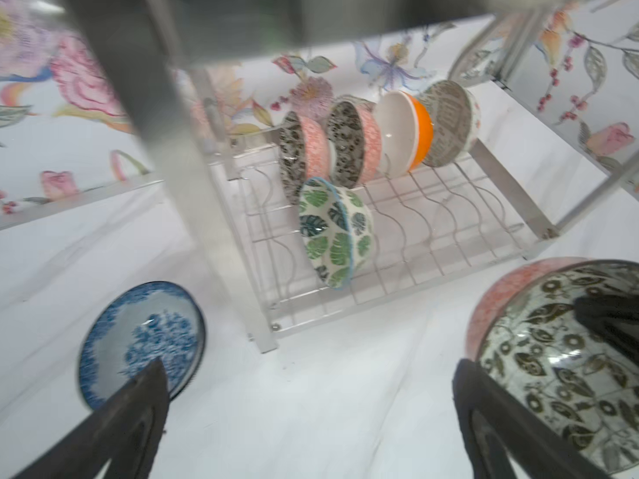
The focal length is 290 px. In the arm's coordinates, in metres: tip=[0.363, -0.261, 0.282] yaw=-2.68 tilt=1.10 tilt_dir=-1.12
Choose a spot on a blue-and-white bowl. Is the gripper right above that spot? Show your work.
Blue-and-white bowl: at (142, 341)
Where the gripper would land: (308, 420)
Gap right in the picture ≈ -0.184 m
Gap up in the picture ≈ 0.067 m
Picture right, in the arm's axes = (cos(yaw), sin(yaw)) = (cos(-2.68), sin(-2.68)) = (-0.895, -0.445)
Picture up, in the arm's axes = (-sin(yaw), cos(yaw)) = (0.445, -0.895)
Move = gap right × picture right + gap up × picture up = -0.184 × (-0.895, -0.445) + 0.067 × (0.445, -0.895) = (0.194, 0.022) m
Goal = tip + move = (0.363, -0.261) + (0.194, 0.022) = (0.557, -0.239) m
Distance to move = √(0.194² + 0.022²) = 0.195 m
Lined up (within 0.02 m)? 0.195 ≥ 0.02, so no
